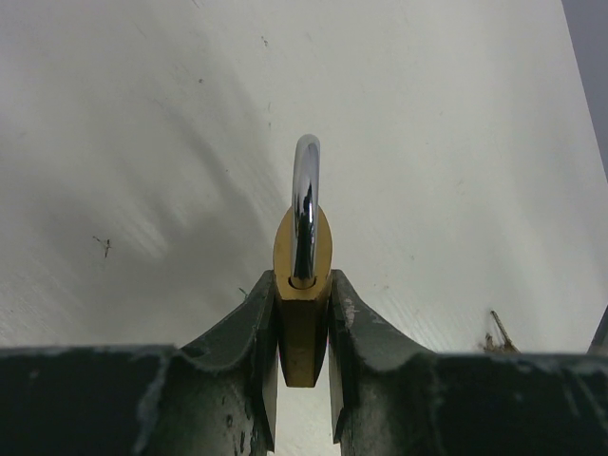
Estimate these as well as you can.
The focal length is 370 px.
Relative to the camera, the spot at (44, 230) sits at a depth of 11.4 centimetres.
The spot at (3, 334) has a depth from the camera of 11.0 centimetres.
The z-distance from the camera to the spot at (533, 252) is 29.1 centimetres.
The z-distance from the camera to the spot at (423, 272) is 21.7 centimetres.
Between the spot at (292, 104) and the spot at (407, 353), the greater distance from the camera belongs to the spot at (292, 104).
